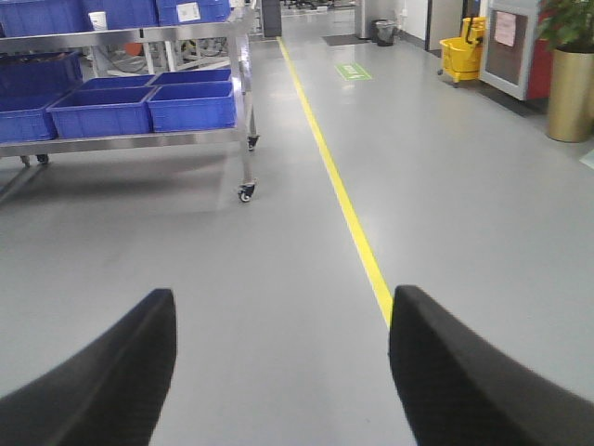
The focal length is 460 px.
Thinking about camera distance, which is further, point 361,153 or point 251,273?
point 361,153

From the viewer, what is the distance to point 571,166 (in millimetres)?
2523

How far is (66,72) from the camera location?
2.515 meters

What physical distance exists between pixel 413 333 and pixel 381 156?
275.6 centimetres

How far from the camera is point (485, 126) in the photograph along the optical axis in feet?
10.264

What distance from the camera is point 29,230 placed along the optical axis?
2.220 m

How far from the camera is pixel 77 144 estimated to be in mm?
2183

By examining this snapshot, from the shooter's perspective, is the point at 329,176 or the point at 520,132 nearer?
the point at 329,176

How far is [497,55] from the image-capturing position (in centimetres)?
347.9

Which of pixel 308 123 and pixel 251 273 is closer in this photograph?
pixel 251 273

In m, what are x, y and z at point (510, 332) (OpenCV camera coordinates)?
(0.630, 0.365, 1.309)

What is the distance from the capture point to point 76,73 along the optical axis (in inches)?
104.95

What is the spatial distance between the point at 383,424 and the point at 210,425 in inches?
18.22

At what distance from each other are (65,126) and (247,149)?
86.9 centimetres

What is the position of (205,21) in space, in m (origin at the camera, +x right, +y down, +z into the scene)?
(-0.361, -0.804, 2.047)

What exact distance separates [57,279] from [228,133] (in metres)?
0.978

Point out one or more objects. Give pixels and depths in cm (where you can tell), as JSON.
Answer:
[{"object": "blue bin", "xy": [215, 10]}, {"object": "pink sheet", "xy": [506, 28], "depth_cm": 331.7}, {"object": "rack", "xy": [140, 141], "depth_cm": 218.3}, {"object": "white label", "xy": [187, 12]}, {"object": "cabinet door", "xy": [510, 70], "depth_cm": 332.7}, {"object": "green floor sign", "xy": [353, 71]}]

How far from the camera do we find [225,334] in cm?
154.0
